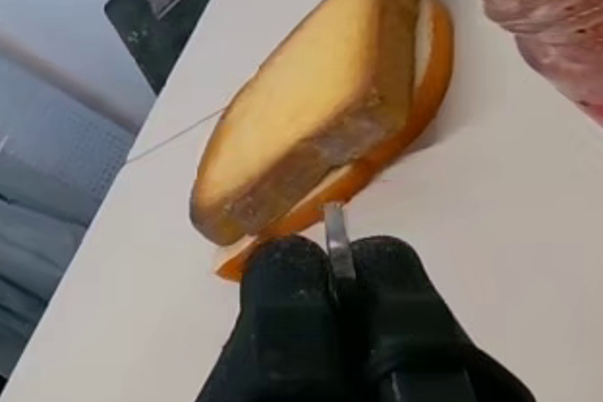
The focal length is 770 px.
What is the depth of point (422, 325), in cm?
7.2
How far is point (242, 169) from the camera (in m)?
0.313
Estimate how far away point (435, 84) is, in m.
0.271
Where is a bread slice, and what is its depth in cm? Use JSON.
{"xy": [325, 99], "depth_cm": 27.8}
